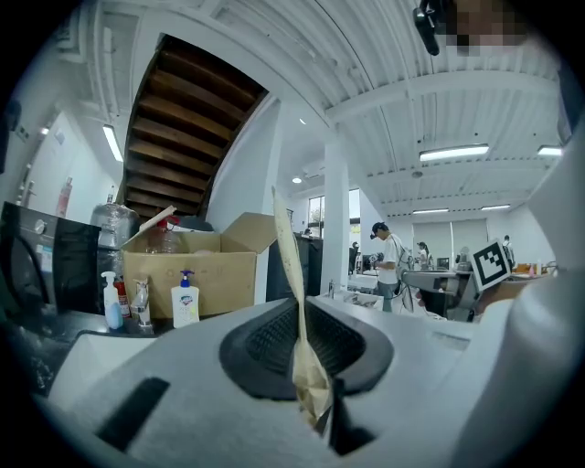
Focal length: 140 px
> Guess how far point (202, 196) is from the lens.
Along the camera's viewing axis, point (202, 196) is 1.87 m out.
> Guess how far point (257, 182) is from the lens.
Along the camera's viewing axis, point (257, 182) is 1.06 m out.
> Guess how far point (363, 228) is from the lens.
Along the camera's viewing axis, point (363, 228) is 4.42 m out.
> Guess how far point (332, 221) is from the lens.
Along the camera's viewing axis, point (332, 221) is 1.52 m out.
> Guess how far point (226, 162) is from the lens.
Along the camera's viewing axis, point (226, 162) is 1.95 m out.
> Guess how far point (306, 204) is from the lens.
Along the camera's viewing axis, point (306, 204) is 5.25 m out.
